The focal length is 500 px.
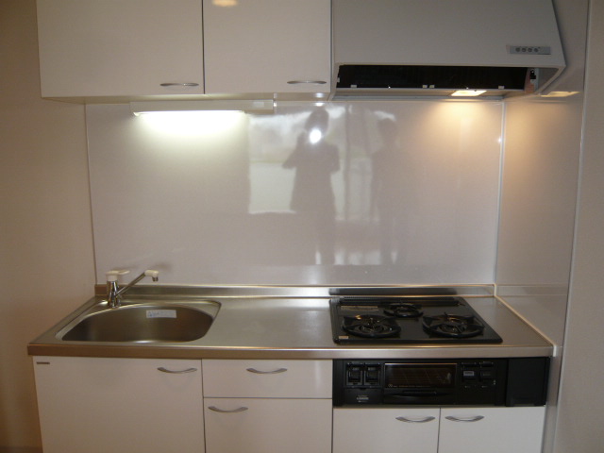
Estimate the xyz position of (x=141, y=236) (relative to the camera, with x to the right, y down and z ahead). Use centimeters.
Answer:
(-81, 5, 252)

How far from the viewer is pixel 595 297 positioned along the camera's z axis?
1688 mm

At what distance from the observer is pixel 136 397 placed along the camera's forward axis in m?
2.02

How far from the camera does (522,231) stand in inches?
86.7

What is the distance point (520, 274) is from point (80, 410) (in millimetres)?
1961

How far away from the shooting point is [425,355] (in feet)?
6.40

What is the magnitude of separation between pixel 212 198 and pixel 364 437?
4.25 feet

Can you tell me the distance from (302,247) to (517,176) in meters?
1.06

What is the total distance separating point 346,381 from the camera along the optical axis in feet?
6.47

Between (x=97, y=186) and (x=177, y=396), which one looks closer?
(x=177, y=396)

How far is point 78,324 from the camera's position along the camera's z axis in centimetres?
227

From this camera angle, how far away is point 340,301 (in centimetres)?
246

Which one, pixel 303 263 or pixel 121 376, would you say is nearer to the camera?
pixel 121 376

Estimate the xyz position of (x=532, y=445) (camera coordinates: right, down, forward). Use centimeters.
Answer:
(93, 88, 201)

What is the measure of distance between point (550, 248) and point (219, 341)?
135 cm

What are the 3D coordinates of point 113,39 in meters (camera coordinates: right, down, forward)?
(-0.78, -0.77, 2.06)

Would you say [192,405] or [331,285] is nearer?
[192,405]

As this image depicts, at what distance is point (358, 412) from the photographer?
1993 millimetres

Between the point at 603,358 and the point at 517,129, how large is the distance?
1.07 meters

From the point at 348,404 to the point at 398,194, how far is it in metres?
1.03

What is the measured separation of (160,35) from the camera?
2053 mm
